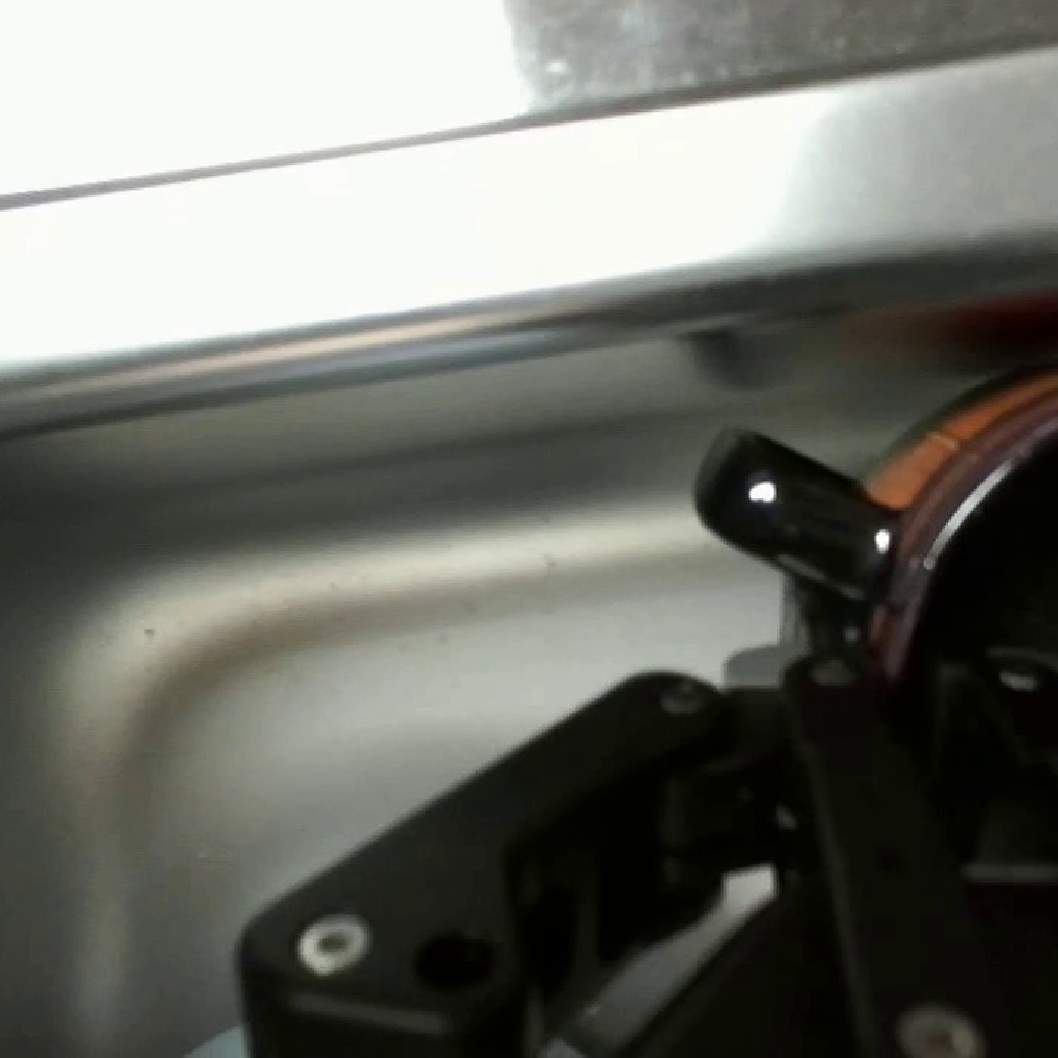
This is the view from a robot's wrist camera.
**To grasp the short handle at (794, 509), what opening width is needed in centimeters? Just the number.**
1.6

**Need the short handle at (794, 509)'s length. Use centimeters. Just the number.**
2.8

